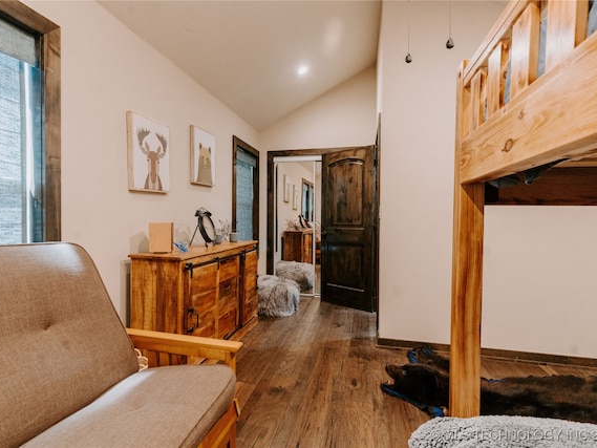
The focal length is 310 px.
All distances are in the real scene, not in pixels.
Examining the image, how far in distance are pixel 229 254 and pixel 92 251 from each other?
1.03 m

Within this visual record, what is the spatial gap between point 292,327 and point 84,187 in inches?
86.1

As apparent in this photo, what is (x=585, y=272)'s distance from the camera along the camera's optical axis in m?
2.41

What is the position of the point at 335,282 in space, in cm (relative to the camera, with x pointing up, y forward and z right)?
(-75, 398, 46)

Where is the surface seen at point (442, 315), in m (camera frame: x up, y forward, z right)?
(-0.75, 2.59, 1.17)

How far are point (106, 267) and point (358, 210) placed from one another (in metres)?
2.71

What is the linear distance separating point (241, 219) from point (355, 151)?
1677 mm

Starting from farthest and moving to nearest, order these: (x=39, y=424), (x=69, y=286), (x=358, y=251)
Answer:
(x=358, y=251) > (x=69, y=286) > (x=39, y=424)

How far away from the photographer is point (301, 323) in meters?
3.22

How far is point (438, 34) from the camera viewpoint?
2.60 metres

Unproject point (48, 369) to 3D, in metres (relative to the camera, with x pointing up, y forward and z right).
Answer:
(-0.47, 0.98, -0.81)

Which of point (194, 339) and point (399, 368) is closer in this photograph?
point (194, 339)

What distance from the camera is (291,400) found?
183 cm

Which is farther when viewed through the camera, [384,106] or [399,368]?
[384,106]

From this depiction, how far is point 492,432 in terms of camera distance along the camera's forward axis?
3.33 ft

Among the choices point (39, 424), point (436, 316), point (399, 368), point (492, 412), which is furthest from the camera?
point (436, 316)

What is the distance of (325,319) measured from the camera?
339cm

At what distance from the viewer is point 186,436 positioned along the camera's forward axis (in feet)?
2.90

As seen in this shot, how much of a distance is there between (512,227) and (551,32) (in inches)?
84.6

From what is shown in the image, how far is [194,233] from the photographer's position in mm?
2759

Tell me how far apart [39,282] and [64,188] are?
0.71 metres

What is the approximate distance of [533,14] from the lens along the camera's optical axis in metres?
0.77

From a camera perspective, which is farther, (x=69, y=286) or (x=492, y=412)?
(x=492, y=412)
